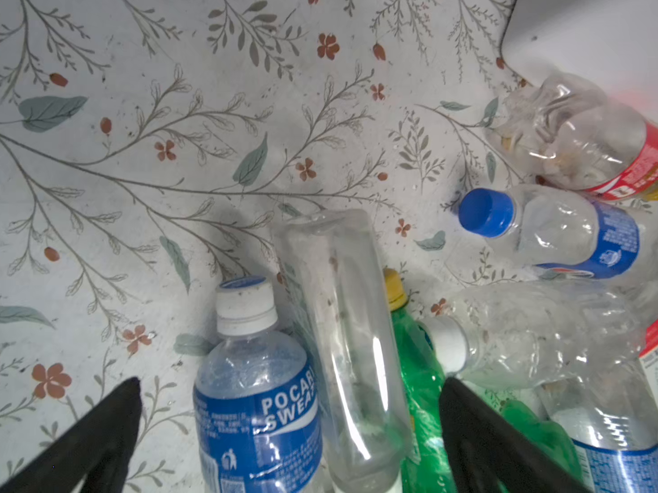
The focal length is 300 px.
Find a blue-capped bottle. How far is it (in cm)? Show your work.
Location: (257, 383)
Edge pixels: (193, 392), (316, 381)
Apparent size = √((316 − 193)² + (392 − 381)²) = 123 px
True size ≈ 6.0 cm
Distance = focal length × true size / apparent size = 300 × 6.0 / 123 = 14.6 cm
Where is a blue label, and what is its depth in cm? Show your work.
Location: (259, 432)
Edge pixels: (199, 438), (319, 424)
Apparent size = √((319 − 199)² + (438 − 424)²) = 121 px
True size ≈ 5.7 cm
Distance = focal length × true size / apparent size = 300 × 5.7 / 121 = 14.1 cm
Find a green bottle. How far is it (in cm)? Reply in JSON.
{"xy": [427, 374], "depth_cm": 16.3}
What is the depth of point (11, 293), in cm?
15.9
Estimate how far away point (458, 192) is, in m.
0.235
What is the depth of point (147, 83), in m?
0.175
